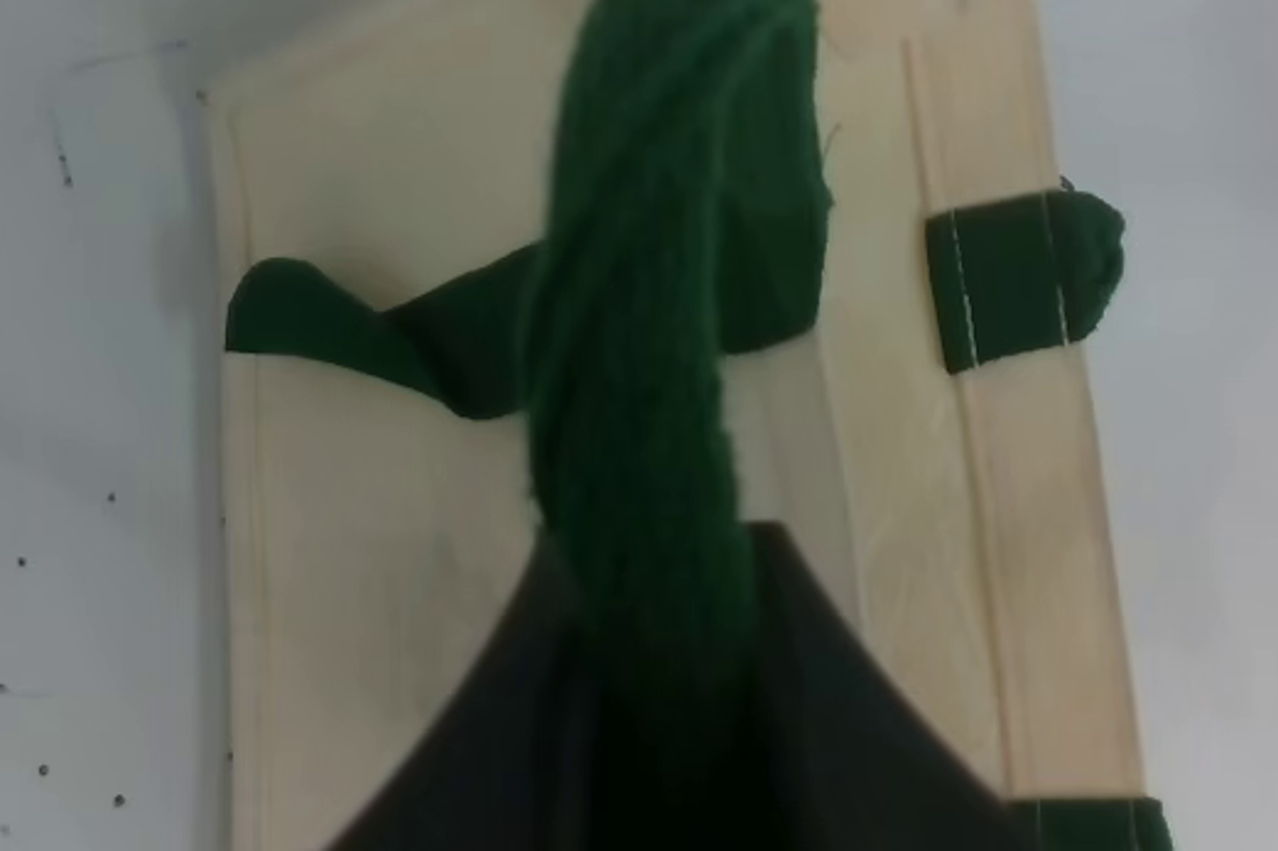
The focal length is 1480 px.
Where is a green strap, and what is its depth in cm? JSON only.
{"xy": [1026, 268], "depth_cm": 43.1}
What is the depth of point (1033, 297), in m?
0.430
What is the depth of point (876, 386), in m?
0.416
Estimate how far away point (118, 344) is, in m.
0.460
